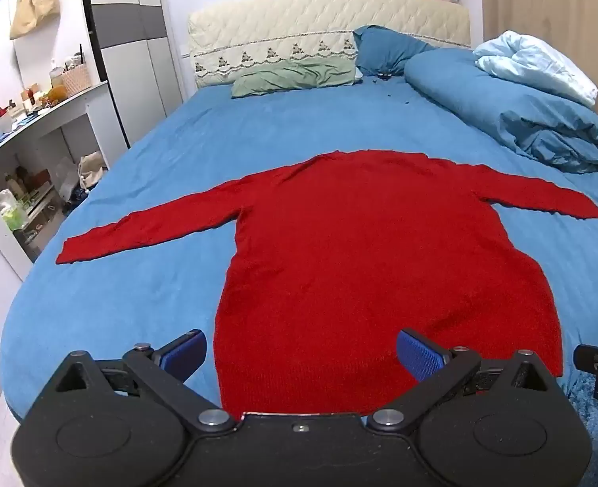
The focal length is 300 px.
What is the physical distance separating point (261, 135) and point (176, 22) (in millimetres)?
1479

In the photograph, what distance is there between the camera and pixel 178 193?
0.610 meters

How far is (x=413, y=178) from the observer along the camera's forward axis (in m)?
0.531

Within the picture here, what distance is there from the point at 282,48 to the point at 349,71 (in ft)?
1.691

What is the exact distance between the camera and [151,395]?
0.066m

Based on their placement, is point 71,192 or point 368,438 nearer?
point 368,438

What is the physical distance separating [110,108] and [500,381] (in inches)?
55.16

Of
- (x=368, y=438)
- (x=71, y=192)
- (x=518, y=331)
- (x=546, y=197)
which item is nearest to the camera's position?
(x=368, y=438)

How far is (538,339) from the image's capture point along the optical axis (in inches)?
8.89

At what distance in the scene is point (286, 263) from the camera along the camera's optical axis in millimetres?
361

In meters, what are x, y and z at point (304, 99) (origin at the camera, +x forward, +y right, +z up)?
(1.099, 0.022, 0.594)

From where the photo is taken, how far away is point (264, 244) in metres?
0.402

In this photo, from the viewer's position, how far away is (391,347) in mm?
251

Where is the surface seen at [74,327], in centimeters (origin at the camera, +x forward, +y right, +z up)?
(32.5, -33.5, -11.9)

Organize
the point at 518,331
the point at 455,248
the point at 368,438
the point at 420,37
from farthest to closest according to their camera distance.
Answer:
1. the point at 420,37
2. the point at 455,248
3. the point at 518,331
4. the point at 368,438

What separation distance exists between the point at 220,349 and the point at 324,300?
4.77 inches

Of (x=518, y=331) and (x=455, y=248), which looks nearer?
(x=518, y=331)

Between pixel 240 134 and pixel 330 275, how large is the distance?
2.194 ft

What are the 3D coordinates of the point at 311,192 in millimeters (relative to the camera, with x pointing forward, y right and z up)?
(510, 21, 89)

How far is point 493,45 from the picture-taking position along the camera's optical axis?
685 millimetres

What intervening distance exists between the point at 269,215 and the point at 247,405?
11.95 inches

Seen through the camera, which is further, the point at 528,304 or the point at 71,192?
the point at 71,192

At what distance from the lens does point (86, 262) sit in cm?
44.4
